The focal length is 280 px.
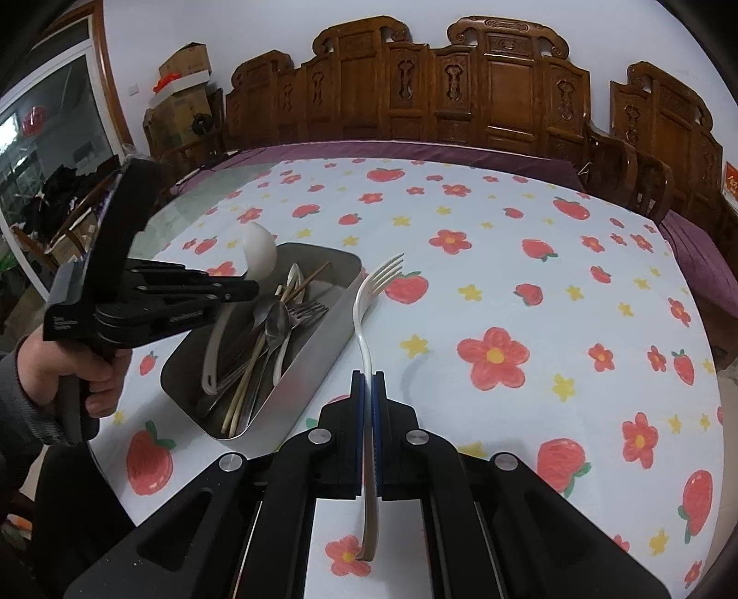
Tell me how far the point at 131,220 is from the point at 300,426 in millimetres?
196

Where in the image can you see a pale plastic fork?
[360,302]

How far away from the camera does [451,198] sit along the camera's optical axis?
1.465 ft

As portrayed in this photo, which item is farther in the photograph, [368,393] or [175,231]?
[175,231]

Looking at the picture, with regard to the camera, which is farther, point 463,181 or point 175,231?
point 175,231

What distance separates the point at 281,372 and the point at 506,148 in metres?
1.194

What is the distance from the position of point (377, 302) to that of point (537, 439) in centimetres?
20.7

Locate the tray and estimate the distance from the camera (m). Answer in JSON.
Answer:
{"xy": [300, 383], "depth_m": 0.211}

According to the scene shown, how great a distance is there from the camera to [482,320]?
269mm

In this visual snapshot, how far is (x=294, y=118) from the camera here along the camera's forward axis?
129.2 centimetres

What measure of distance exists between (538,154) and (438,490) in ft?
4.145

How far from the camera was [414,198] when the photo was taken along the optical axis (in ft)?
1.496

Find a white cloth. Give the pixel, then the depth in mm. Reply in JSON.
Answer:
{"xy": [507, 276], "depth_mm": 305}

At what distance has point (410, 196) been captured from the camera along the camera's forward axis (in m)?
0.463

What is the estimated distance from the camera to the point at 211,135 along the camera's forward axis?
1.411 metres

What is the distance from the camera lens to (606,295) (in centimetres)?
26.3

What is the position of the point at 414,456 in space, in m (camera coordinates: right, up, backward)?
(0.013, -0.041, -0.073)

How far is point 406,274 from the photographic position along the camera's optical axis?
0.328m

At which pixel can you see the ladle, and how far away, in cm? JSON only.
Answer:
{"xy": [260, 251], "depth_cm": 24.2}

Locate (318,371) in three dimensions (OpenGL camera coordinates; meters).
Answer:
(-0.041, -0.051, -0.234)

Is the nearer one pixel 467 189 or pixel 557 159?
pixel 467 189
